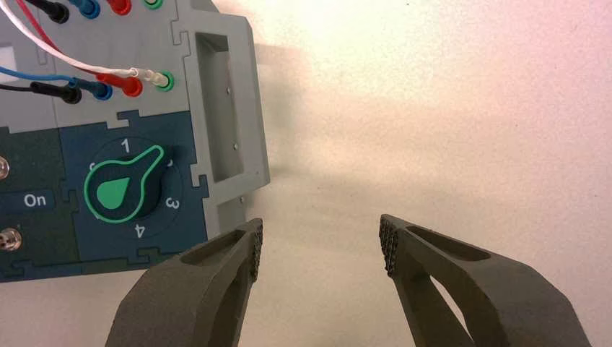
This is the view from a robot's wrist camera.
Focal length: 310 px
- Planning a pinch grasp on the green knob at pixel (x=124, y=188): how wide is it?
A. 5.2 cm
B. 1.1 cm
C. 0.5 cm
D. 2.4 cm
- A.
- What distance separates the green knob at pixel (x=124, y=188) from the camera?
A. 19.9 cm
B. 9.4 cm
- A.
